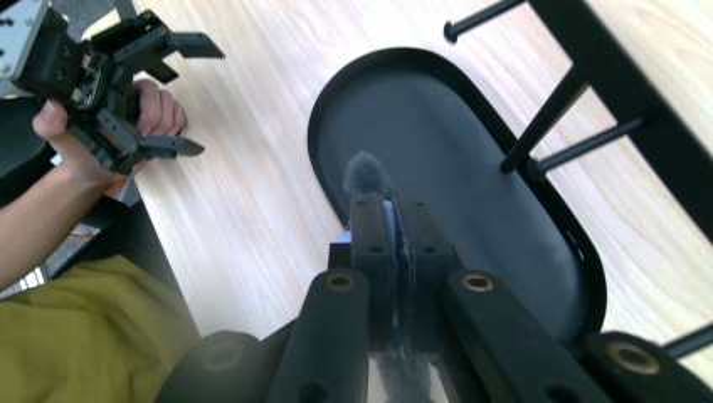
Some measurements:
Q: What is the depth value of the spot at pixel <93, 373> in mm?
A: Approximately 365 millimetres.
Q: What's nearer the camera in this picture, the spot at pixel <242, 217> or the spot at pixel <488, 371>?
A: The spot at pixel <488, 371>.
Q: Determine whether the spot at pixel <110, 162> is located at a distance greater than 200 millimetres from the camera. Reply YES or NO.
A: YES.
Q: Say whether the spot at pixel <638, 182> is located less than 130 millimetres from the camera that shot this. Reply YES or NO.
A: NO.
